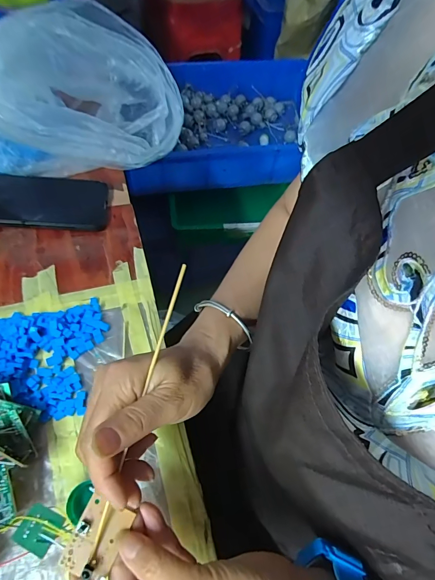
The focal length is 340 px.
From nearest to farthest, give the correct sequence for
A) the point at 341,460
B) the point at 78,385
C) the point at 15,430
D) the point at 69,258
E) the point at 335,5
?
the point at 341,460
the point at 15,430
the point at 78,385
the point at 69,258
the point at 335,5

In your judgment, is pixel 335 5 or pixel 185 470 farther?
pixel 335 5

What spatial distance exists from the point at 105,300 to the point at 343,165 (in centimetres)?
26.7

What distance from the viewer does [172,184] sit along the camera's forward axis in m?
0.91

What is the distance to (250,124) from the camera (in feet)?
3.71

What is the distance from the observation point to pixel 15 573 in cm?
23.1

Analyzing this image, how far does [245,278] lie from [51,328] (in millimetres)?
194

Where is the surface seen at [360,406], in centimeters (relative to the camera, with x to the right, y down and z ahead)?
(8.3, 6.8, 19.6)

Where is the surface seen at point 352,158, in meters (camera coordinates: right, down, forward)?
(0.070, -0.067, 0.187)

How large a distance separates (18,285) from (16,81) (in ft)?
0.81

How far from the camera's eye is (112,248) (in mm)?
401

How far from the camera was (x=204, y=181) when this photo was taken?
940 millimetres

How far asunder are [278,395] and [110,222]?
1.013ft

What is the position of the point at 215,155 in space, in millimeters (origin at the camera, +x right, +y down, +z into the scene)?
(-6, -330, 885)

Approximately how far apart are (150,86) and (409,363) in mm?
477

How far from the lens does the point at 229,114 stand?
117.4cm

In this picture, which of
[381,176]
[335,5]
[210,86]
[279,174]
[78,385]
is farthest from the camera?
[335,5]

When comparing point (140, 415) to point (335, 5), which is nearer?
point (140, 415)

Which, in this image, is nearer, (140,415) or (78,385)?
(140,415)

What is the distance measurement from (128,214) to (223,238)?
1.736 ft

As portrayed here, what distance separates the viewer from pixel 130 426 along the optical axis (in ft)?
0.60

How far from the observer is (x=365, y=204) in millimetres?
183

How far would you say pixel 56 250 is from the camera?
0.40m
